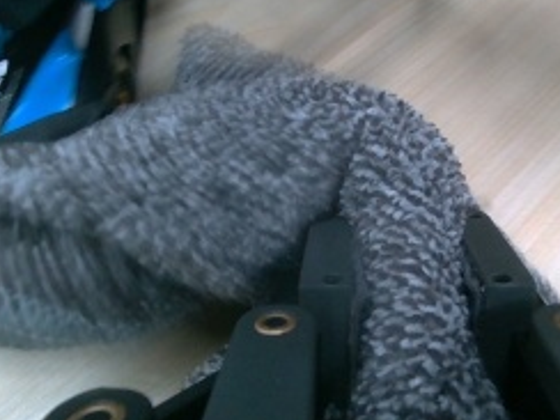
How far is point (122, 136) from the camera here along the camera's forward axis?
91 mm

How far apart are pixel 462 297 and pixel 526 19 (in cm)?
15.5

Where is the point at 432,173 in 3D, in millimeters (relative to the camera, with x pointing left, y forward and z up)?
(-30, 94, 7)

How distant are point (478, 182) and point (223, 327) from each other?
0.300ft

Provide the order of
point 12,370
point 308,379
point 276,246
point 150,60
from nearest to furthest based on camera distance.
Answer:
point 308,379 < point 276,246 < point 12,370 < point 150,60

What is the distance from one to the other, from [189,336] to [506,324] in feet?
0.206

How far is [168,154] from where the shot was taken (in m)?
0.089

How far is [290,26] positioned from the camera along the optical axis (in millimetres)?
176

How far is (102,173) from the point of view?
87 millimetres

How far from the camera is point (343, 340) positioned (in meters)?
0.072

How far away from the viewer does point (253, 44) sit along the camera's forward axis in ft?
0.561

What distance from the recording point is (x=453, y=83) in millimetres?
168

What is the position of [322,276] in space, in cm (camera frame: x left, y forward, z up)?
(-0.7, 7.5, -1.0)

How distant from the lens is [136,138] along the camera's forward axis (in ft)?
0.297

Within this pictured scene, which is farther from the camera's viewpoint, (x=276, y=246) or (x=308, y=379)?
(x=276, y=246)

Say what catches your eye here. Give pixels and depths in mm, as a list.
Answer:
- car (1, 42): 128 mm
- grey fuzzy cloth (184, 189): 87 mm

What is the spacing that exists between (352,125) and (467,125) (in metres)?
0.081
